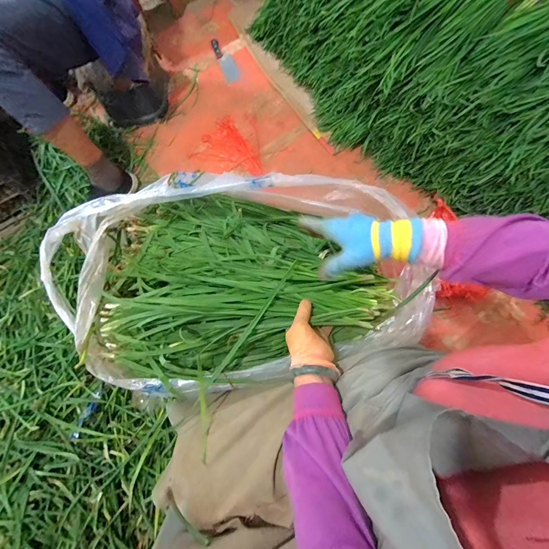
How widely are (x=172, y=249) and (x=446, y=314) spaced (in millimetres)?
790

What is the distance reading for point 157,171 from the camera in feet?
3.259

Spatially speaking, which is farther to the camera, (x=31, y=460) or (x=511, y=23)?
(x=511, y=23)

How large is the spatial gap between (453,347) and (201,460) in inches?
28.27

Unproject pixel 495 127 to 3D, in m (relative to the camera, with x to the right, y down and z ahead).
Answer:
(0.588, -0.391, 0.713)

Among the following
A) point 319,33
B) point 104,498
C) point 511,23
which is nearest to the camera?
point 104,498

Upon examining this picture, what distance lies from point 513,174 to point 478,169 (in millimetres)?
83

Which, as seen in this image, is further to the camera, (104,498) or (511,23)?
(511,23)

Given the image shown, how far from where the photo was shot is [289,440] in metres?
0.317

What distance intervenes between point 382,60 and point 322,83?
260mm

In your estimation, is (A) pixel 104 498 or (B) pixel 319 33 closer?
(A) pixel 104 498

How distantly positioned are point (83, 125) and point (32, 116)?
1.460ft

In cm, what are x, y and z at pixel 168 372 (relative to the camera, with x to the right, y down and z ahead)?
(-16.7, 15.5, 42.4)

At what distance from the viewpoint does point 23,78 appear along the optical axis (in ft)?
2.085

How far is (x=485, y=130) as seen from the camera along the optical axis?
0.729 meters

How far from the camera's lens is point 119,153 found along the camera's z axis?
999mm

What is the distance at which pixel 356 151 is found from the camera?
97.6cm

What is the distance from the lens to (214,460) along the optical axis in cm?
35.2

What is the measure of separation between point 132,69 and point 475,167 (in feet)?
3.559

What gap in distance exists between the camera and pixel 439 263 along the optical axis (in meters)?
0.345

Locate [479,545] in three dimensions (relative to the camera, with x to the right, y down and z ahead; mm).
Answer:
(129, 170, 169)

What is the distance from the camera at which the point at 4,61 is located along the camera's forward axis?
0.601 metres

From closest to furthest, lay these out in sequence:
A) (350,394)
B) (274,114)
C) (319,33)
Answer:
(350,394) → (319,33) → (274,114)
